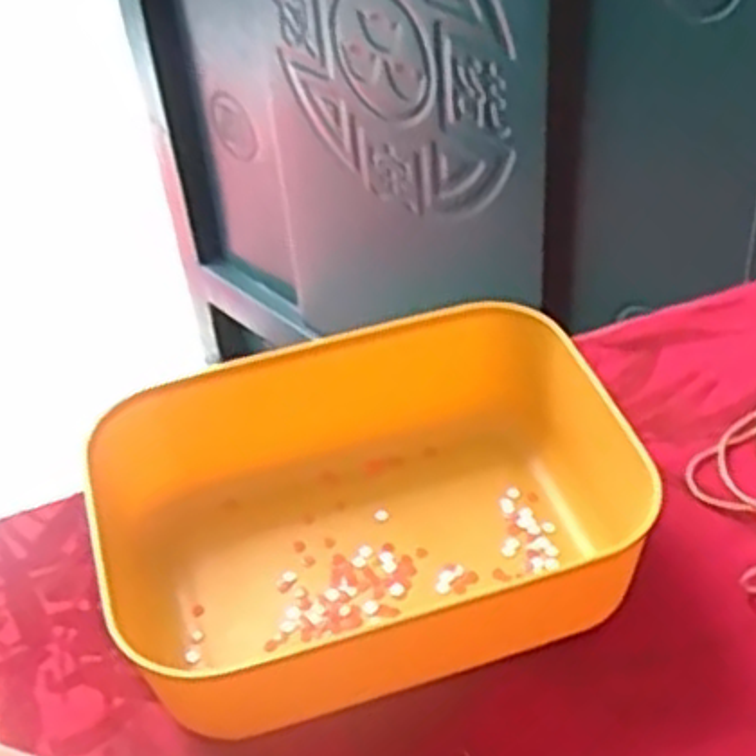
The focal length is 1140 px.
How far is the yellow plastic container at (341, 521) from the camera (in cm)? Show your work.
Edge pixels: (101, 611), (643, 444)
Physical span ≈ 21.4 cm
Apparent span = sqrt((643 - 101)^2 + (611 - 444)^2) = 567 px
Distance = focal length * physical span / apparent span = 1140 * 21.4 / 567 = 43.0 cm
